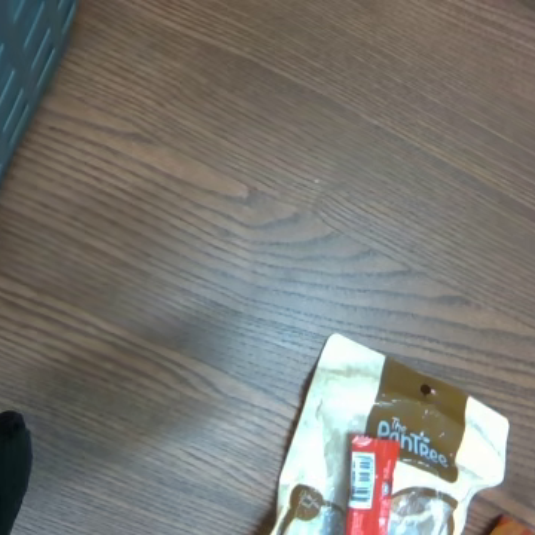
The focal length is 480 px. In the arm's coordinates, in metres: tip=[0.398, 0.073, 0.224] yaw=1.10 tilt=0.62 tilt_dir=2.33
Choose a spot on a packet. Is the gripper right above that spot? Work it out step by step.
Packet: at (372, 399)
Spot straight below the gripper: (194, 361)
Error right in the picture ~ 0.118 m
Error up in the picture ~ -0.024 m
Picture right, in the arm's axes = (cos(yaw), sin(yaw)) = (cos(1.10), sin(1.10)) = (0.454, 0.891)
Picture up, in the arm's axes = (-sin(yaw), cos(yaw)) = (-0.891, 0.454)
Move = error right * picture right + error up * picture up = 0.118 * (0.454, 0.891) + (-0.024) * (-0.891, 0.454) = (0.075, 0.094) m
New position = tip + move = (0.398, 0.073) + (0.075, 0.094) = (0.473, 0.167) m
Distance to move = sqrt(0.075**2 + 0.094**2) = 0.120 m
Lined up (within 0.02 m)? 0.120 >= 0.02, so no
